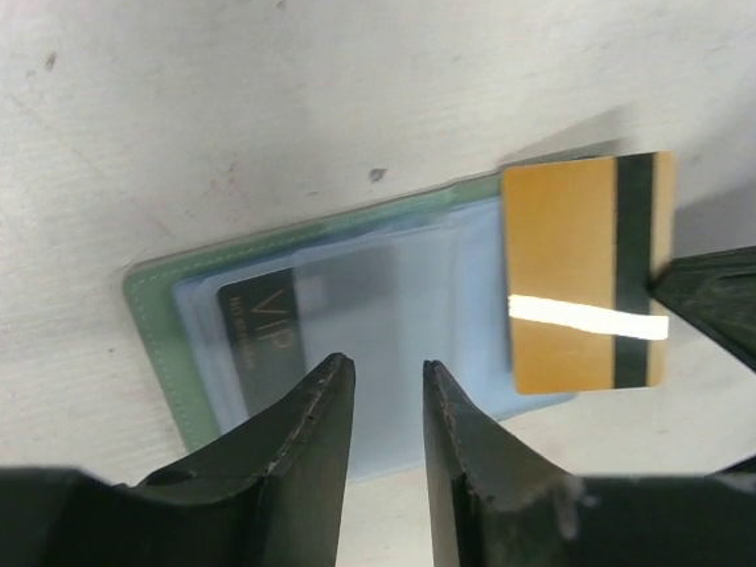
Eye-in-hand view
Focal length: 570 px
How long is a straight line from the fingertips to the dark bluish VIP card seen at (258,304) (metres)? 0.051 m
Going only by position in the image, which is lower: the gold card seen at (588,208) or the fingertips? the fingertips
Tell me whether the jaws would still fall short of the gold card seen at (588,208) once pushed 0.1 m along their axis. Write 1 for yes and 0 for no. 0
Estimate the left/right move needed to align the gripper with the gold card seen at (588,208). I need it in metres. 0.064 m right
